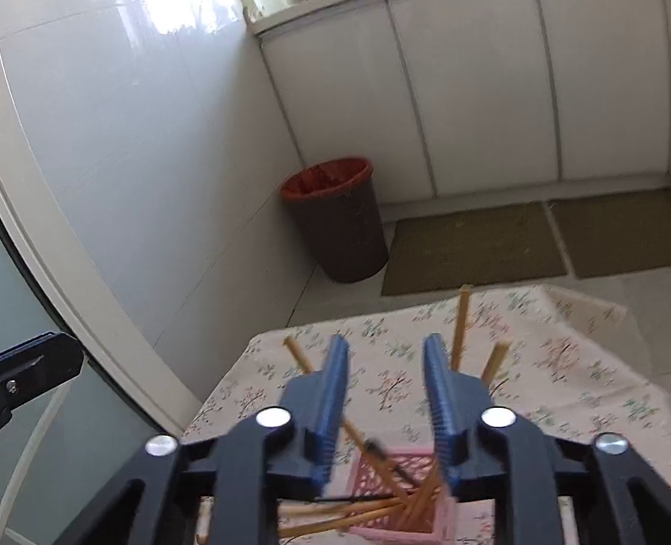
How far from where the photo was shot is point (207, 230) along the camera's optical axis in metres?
0.782

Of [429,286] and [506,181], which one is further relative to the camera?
[506,181]

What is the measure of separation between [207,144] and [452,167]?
70.8 cm

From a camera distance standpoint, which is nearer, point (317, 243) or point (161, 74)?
point (161, 74)

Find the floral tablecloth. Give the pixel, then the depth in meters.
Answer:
(576, 401), 0.323 meters

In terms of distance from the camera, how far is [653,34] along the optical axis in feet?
1.908

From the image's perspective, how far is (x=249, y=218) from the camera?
925 millimetres

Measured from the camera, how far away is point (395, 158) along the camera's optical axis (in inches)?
43.17

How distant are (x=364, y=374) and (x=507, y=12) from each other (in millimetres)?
931

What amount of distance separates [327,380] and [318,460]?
2.7cm

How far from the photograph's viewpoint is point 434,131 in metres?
1.004

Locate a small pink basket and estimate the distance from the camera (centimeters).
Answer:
(412, 507), 24.5 centimeters

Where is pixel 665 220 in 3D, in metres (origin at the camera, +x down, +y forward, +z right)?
(-0.143, 0.771, 0.955)

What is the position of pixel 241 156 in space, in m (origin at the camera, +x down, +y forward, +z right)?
(-0.291, 0.904, -0.245)

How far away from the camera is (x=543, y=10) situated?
68.1cm

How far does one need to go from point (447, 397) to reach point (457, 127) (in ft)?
3.428

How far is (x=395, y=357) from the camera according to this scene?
46.4cm

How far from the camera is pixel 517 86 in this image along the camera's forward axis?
0.843 m

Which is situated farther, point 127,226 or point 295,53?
point 295,53
